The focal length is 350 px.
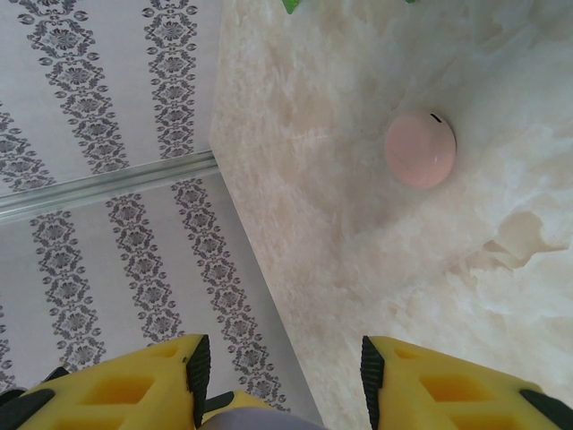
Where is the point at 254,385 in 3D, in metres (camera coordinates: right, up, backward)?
(-0.060, -0.312, -0.655)

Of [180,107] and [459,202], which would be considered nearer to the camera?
[459,202]

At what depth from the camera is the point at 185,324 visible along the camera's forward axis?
667mm

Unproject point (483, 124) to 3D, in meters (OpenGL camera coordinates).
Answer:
(0.107, 0.052, -0.191)

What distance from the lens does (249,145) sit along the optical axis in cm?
54.0

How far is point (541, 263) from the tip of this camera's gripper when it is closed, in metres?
0.162

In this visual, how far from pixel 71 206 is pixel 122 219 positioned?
99 mm

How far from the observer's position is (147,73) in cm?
52.8

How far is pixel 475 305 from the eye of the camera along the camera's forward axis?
0.231 m

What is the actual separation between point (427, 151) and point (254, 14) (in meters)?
0.295

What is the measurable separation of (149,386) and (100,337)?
25.95 inches

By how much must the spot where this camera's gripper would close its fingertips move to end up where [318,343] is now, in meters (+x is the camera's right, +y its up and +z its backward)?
(0.046, -0.148, -0.424)

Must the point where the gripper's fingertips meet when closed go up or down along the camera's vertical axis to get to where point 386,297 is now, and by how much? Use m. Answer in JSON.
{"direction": "down", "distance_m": 0.037}

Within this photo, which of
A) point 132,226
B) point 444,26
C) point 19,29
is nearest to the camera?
point 444,26

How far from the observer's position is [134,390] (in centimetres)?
7.0

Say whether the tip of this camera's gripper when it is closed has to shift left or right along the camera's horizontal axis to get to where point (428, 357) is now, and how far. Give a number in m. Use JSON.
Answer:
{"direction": "right", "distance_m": 0.030}

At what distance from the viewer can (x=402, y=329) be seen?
314mm

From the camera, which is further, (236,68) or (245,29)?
(236,68)

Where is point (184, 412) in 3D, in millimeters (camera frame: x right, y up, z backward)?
(-22, -41, -74)

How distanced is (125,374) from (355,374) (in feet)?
1.345

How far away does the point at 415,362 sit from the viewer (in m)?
0.073

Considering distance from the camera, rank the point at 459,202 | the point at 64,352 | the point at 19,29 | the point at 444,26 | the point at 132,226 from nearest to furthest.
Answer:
1. the point at 444,26
2. the point at 459,202
3. the point at 19,29
4. the point at 64,352
5. the point at 132,226

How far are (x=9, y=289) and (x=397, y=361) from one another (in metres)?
0.751

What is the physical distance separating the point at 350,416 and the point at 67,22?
61.8cm

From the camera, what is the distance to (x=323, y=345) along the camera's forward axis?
0.501 meters

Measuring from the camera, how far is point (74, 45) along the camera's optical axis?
1.452 feet

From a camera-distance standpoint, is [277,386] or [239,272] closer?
[277,386]
